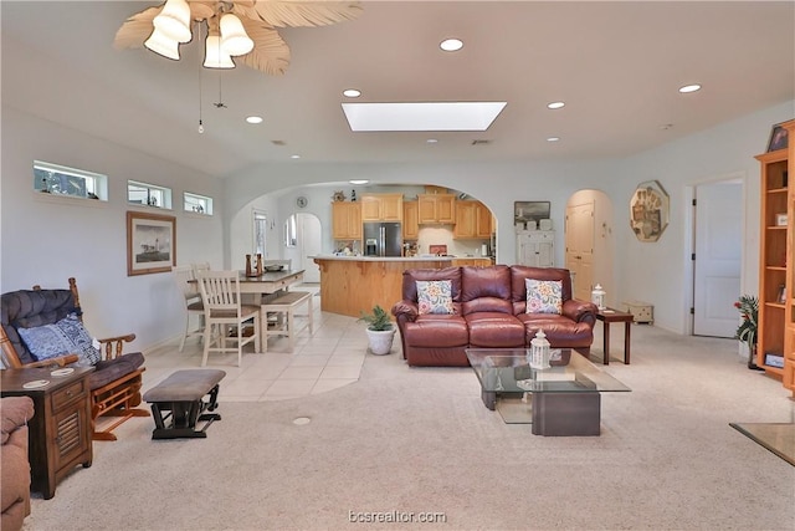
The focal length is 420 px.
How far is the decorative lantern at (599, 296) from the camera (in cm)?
453.1
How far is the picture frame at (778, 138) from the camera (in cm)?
410.2
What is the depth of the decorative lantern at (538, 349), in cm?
313.3
